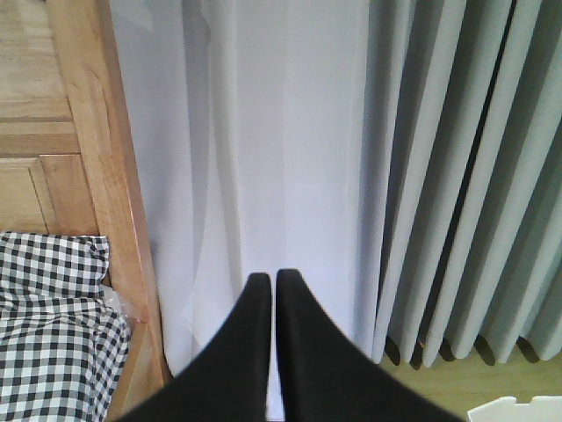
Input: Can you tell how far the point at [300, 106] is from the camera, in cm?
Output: It's roughly 75.8cm from the lens.
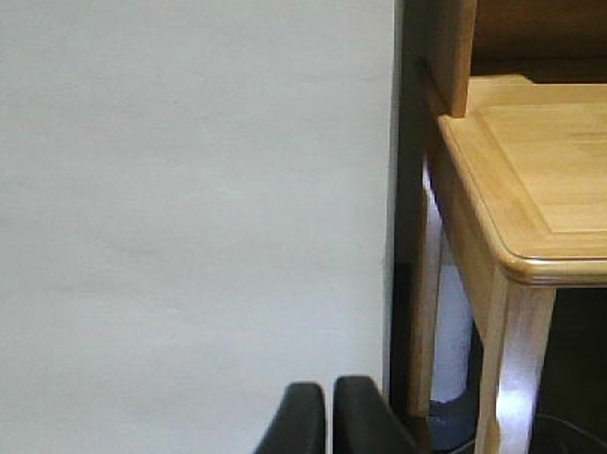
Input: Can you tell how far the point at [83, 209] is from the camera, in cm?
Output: It's roughly 84.7cm from the lens.
